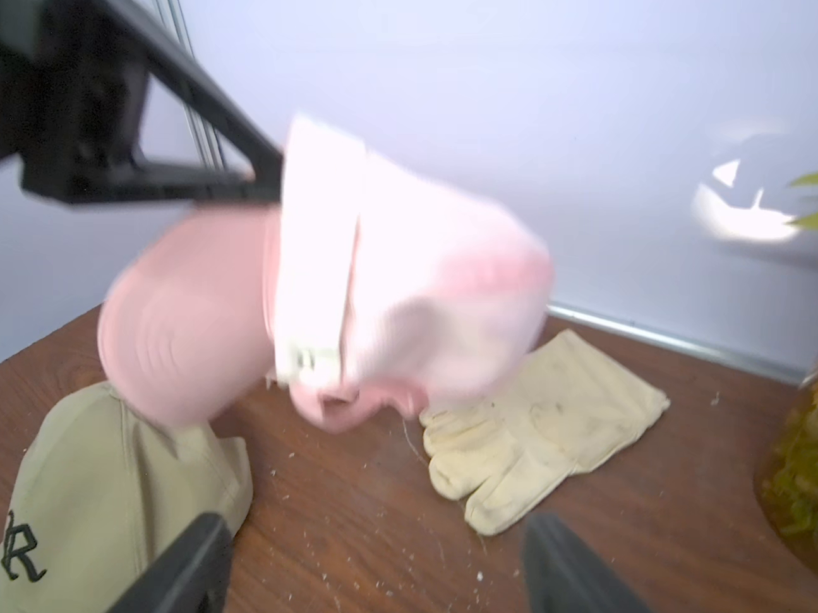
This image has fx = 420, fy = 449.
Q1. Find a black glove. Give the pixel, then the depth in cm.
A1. no black glove in this image

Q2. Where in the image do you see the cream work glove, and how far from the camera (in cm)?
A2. (537, 430), 41.8 centimetres

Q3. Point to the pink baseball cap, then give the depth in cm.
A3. (385, 280), 16.4 centimetres

